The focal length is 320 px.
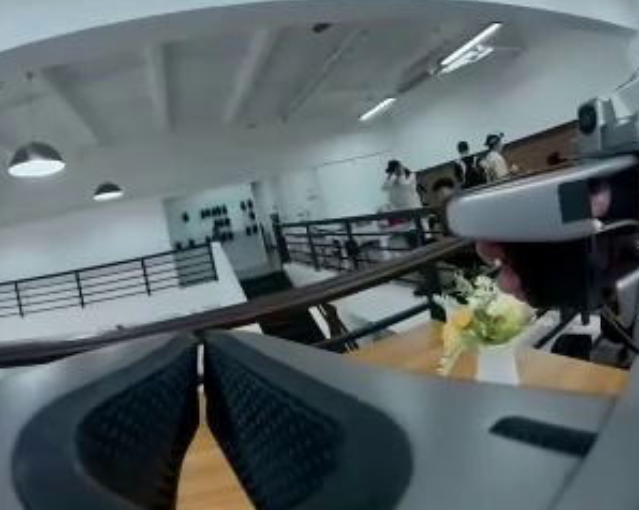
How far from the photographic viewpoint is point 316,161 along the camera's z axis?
22.574 feet

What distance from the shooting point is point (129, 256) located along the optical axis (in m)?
5.525

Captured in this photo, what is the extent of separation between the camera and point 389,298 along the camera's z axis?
13.532 feet

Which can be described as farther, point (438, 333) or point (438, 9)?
point (438, 9)

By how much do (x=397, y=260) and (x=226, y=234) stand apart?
6.081 metres

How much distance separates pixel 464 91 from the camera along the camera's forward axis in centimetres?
528.4

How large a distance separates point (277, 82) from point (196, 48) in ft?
5.755

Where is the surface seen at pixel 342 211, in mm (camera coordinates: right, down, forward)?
(488, -908, 7080)

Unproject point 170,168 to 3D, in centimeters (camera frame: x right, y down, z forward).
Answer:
(-276.2, -161.9, 554.3)

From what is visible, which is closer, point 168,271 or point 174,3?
point 174,3

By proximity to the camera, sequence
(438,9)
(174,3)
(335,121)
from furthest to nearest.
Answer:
(335,121)
(438,9)
(174,3)

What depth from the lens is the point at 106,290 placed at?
17.508 ft

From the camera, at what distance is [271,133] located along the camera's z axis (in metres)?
6.338

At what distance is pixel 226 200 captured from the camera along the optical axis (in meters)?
7.002

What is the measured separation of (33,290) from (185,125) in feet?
14.882

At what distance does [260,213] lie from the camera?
24.029 feet

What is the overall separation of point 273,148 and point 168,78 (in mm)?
3033

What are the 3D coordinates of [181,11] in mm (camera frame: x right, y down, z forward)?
(-450, -904, 908)

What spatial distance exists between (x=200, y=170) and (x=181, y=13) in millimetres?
5270

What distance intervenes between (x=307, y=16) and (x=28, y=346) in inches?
71.15

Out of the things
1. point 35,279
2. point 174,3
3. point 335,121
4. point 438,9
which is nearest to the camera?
point 174,3

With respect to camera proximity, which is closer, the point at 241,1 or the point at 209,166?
the point at 241,1

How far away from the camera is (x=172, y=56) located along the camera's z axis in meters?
3.156
